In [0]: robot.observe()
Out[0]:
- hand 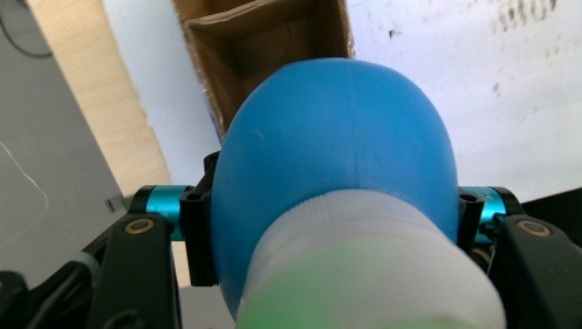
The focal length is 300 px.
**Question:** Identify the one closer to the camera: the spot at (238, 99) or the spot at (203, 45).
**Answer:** The spot at (203, 45)

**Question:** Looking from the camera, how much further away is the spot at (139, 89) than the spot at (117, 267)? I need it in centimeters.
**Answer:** 28.9cm

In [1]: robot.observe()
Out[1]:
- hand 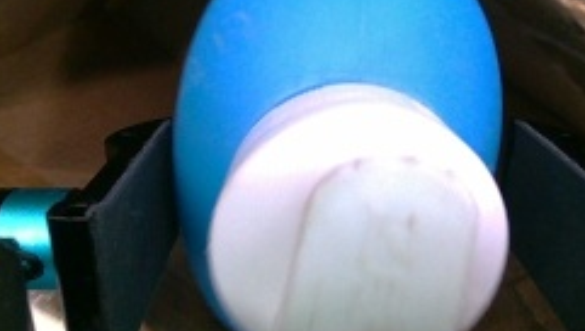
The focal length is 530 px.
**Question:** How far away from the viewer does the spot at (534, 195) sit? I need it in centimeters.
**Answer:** 9.1cm

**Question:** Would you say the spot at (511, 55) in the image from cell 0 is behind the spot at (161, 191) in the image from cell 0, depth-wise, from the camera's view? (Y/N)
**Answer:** Y

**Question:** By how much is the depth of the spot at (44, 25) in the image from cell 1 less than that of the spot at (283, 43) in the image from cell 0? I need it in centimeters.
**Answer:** 17.9cm

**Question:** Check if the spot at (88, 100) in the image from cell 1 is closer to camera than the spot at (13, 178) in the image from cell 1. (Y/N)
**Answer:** N

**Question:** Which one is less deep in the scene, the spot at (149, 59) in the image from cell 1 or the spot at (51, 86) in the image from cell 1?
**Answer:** The spot at (51, 86) in the image from cell 1

